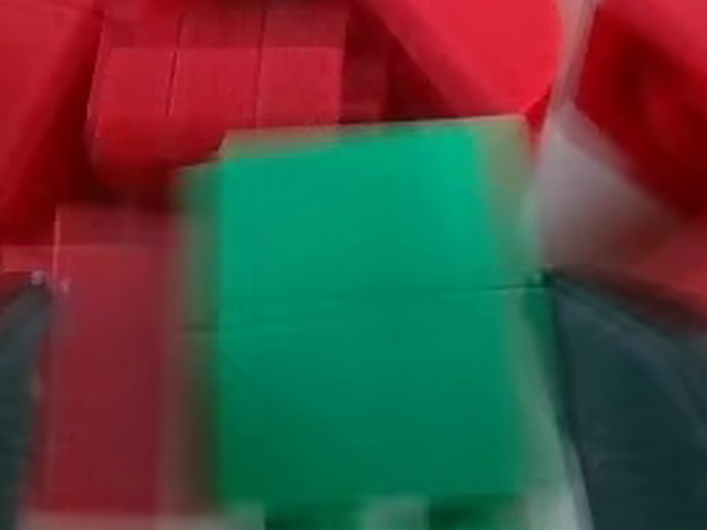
Tell me how wide the small green studded plastic block at [362, 259] is. Measure in inches. -> 1.2 inches
